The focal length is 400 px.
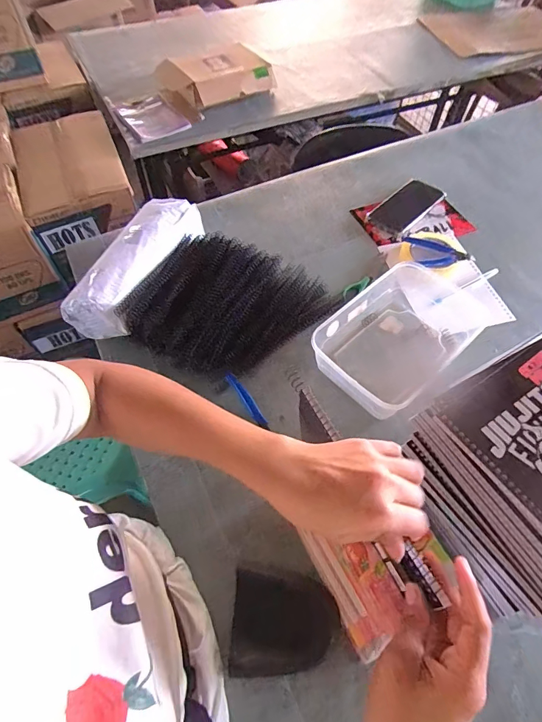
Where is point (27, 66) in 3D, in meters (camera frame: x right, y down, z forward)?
(-0.986, -1.194, 1.615)

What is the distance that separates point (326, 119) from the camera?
59.15 inches

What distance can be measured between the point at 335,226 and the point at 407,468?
0.605 metres

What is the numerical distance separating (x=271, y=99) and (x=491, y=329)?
1.173 m

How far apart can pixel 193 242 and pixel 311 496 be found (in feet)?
1.681

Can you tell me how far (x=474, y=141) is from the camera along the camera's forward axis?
914 mm

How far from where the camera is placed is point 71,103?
1548 mm

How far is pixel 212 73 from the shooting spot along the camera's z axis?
4.393 feet

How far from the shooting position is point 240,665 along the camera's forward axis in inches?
15.23

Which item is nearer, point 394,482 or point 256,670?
point 394,482

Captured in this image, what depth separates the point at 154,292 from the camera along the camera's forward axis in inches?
22.82

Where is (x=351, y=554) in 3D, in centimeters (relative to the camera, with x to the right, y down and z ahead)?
(7.3, 17.4, 35.9)

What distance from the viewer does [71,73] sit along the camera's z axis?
6.094 ft

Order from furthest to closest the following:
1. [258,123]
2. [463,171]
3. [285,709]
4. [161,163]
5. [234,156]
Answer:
[234,156]
[161,163]
[258,123]
[463,171]
[285,709]

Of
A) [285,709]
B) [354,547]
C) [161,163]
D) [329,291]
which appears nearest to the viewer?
[354,547]

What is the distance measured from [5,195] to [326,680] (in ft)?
4.472

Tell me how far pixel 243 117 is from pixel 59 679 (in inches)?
58.51

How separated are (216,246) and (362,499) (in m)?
0.506

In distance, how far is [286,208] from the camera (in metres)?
0.814

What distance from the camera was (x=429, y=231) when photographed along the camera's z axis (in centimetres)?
76.2

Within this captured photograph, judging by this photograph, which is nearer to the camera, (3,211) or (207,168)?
(3,211)

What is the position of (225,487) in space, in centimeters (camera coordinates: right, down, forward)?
(-5.8, 16.3, 51.1)

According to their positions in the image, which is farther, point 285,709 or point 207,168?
point 207,168
